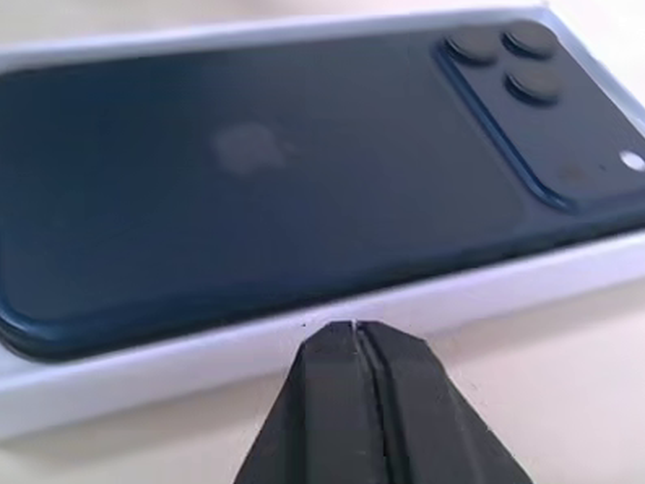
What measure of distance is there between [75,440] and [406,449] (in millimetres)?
89

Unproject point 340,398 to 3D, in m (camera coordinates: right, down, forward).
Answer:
(0.002, 0.017, 0.070)

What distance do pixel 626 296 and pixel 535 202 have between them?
4.9 centimetres

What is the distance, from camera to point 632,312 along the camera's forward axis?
0.587ft

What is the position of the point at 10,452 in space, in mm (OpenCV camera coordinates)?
(-63, 42, 123)

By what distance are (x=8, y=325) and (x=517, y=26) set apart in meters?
0.164

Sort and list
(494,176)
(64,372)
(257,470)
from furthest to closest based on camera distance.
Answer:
(494,176), (64,372), (257,470)

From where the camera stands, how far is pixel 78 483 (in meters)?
0.121

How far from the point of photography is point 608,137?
18.0cm

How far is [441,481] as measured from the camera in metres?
0.060

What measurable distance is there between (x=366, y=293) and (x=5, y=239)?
0.239ft

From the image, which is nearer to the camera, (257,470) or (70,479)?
(257,470)

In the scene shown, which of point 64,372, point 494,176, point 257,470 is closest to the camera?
point 257,470

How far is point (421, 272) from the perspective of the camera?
13.6cm

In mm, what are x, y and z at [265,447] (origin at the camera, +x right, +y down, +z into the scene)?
(-6, 23, 70)

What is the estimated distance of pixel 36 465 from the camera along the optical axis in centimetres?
12.2

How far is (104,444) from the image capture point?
0.414 feet

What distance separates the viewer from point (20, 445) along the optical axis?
12.4 cm

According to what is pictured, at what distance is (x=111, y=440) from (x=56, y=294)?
33 mm

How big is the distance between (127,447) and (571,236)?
114 mm

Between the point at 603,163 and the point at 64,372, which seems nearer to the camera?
the point at 64,372

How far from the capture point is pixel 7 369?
0.116 metres

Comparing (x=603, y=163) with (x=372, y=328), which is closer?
(x=372, y=328)
